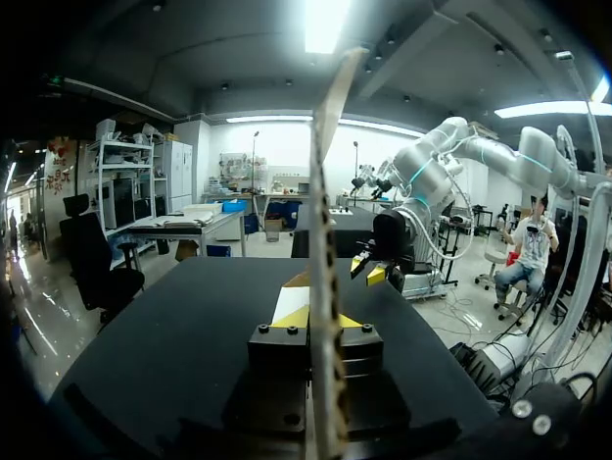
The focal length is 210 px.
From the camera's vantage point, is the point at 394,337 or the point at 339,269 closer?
the point at 394,337

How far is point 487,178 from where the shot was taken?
12.378ft

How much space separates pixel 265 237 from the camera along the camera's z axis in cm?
380.2

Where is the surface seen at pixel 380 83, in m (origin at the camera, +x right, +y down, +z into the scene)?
(1.302, -2.648, 2.856)

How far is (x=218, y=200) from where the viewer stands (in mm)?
4192

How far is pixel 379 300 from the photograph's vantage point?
460mm

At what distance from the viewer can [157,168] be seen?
2876mm

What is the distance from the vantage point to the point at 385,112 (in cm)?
392.7

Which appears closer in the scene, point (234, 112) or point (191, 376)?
point (191, 376)

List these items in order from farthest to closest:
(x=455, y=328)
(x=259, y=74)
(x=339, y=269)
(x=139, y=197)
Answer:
(x=259, y=74), (x=139, y=197), (x=455, y=328), (x=339, y=269)

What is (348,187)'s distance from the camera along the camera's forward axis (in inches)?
183.30

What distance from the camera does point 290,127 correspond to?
4445 mm

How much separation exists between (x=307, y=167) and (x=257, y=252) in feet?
8.325

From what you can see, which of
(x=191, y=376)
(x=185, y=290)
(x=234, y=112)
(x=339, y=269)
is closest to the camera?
(x=191, y=376)

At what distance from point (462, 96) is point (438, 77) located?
923mm

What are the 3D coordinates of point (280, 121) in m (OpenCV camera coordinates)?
(-0.624, -2.584, 4.400)

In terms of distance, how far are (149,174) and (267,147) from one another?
2764mm

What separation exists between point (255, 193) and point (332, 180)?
176.6 cm

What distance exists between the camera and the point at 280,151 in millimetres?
4545

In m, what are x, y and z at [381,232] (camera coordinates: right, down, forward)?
(0.163, 0.006, 0.427)

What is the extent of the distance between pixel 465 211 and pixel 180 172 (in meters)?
6.561

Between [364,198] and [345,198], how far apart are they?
1.293 feet

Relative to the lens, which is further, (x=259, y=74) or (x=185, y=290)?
(x=259, y=74)
